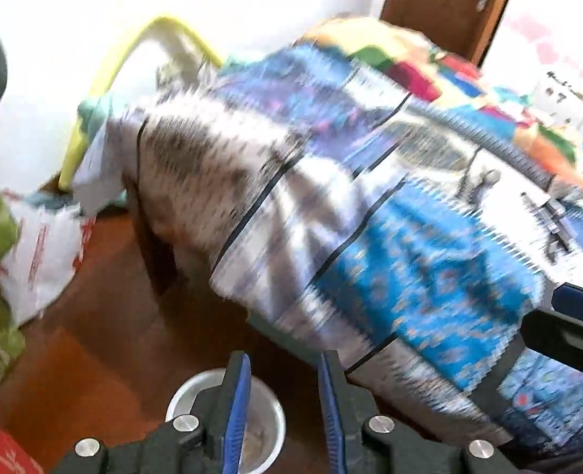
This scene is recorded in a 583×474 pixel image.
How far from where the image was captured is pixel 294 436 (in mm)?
598

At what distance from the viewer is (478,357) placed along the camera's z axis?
34.8 centimetres

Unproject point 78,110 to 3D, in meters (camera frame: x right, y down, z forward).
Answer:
(-0.573, -0.367, 0.718)

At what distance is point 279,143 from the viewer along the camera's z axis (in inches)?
14.37

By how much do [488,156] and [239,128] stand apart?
0.478 m

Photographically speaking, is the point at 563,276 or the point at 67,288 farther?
the point at 67,288

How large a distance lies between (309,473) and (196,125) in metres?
0.657

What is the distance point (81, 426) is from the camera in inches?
20.14

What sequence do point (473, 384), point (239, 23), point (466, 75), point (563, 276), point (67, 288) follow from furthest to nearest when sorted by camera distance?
point (239, 23), point (466, 75), point (67, 288), point (563, 276), point (473, 384)

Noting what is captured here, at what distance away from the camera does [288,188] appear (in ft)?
1.215

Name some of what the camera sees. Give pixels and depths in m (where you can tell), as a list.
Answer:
- small white trash bin (187, 393)
- blue patterned blanket (395, 255): 0.364 m
- white plastic bag (40, 255): 0.619 m

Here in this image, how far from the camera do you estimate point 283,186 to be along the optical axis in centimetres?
36.8

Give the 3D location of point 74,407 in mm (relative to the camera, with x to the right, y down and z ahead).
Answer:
(-480, 355, 536)

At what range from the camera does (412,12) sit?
2266mm

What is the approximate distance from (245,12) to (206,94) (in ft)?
3.868

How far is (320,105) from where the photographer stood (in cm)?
48.5

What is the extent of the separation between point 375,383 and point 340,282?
5.81 inches

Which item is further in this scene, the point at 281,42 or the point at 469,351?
the point at 281,42
